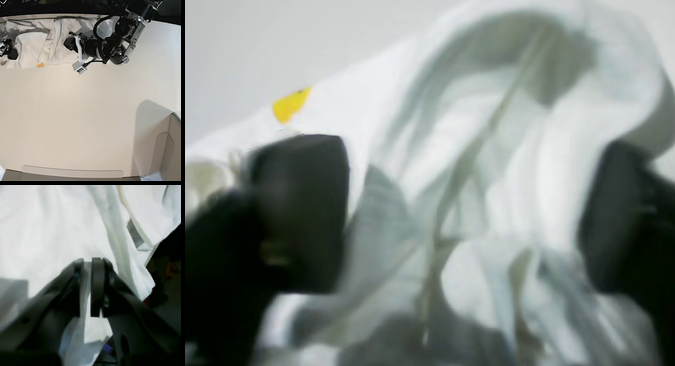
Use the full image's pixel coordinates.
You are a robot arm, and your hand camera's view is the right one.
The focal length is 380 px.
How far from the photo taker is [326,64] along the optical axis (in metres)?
0.183

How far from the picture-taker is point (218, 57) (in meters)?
0.250

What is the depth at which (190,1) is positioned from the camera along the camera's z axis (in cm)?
27.4

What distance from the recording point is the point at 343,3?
0.572ft

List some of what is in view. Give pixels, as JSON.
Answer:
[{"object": "white t-shirt", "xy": [521, 110]}]

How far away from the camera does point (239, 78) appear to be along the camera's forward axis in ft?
0.770

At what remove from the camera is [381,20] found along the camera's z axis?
0.524 feet

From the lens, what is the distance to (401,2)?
0.153 meters

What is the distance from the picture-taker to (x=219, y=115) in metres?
0.251
